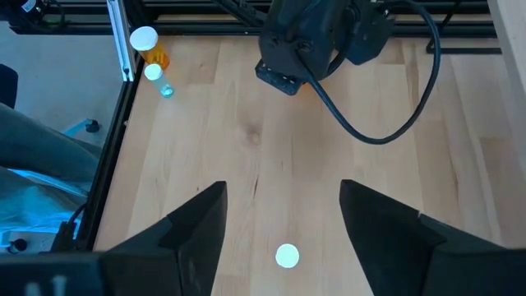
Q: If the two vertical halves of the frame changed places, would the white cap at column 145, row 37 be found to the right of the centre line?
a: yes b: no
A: a: yes
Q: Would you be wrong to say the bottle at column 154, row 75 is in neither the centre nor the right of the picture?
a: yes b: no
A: b: no
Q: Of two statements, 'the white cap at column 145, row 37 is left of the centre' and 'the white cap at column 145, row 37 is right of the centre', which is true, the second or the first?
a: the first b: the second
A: a: the first
